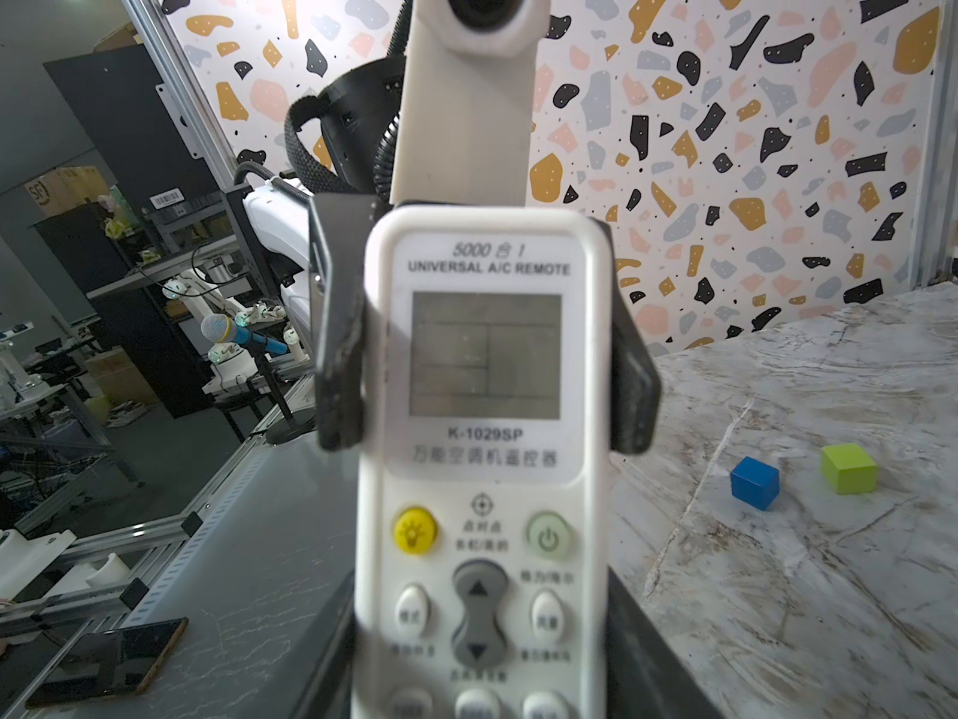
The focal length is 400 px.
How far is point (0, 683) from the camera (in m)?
0.574
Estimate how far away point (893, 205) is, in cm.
61.4
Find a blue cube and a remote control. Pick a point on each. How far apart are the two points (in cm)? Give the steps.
Blue cube: pixel (754, 477), depth ≈ 39.1 cm
Remote control: pixel (482, 552), depth ≈ 7.4 cm
Gap across the image ≈ 27.7 cm
Depth gap = 39.1 - 7.4 = 31.7 cm
Distance = √(gap across the image² + depth gap²) = √(27.7² + 31.7²) = 42.1 cm
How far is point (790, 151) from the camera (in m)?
0.599
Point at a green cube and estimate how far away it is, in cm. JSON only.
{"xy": [849, 468], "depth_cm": 36.8}
